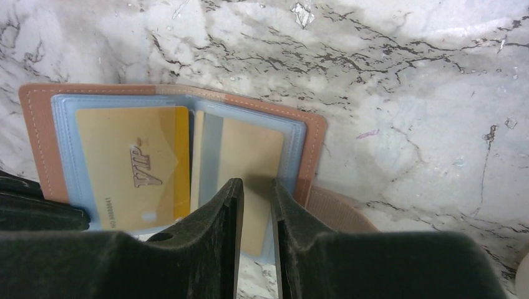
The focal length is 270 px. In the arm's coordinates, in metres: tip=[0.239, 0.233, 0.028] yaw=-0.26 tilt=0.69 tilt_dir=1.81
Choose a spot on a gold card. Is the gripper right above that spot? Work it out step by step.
Gold card: pixel (249, 150)
Where the gripper would land: (261, 181)
Error right in the image ≈ -0.006 m
Error up in the image ≈ 0.018 m
Image right, in the arm's axes = (cos(yaw), sin(yaw)) = (cos(-0.26), sin(-0.26)) = (0.966, -0.257)
Image up, in the arm's axes = (-sin(yaw), cos(yaw)) = (0.257, 0.966)
Move = error right × image right + error up × image up = -0.006 × (0.966, -0.257) + 0.018 × (0.257, 0.966) = (-0.001, 0.019) m
Target = tip + move = (0.239, 0.233) + (-0.001, 0.019) = (0.238, 0.252) m
Length of the move = √((-0.001)² + 0.019²) = 0.019 m
Lined up (within 0.02 m)? 0.019 < 0.02, so yes
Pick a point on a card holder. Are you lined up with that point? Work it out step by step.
Card holder: pixel (37, 128)
Where the gripper would land: (261, 181)
Error right in the image ≈ -0.094 m
Error up in the image ≈ 0.035 m
Image right, in the arm's axes = (cos(yaw), sin(yaw)) = (cos(-0.26), sin(-0.26)) = (0.966, -0.257)
Image up, in the arm's axes = (-sin(yaw), cos(yaw)) = (0.257, 0.966)
Move = error right × image right + error up × image up = -0.094 × (0.966, -0.257) + 0.035 × (0.257, 0.966) = (-0.082, 0.058) m
Target = tip + move = (0.239, 0.233) + (-0.082, 0.058) = (0.157, 0.291) m
Length of the move = √((-0.082)² + 0.058²) = 0.100 m
Lined up (within 0.02 m)? 0.100 ≥ 0.02, so no
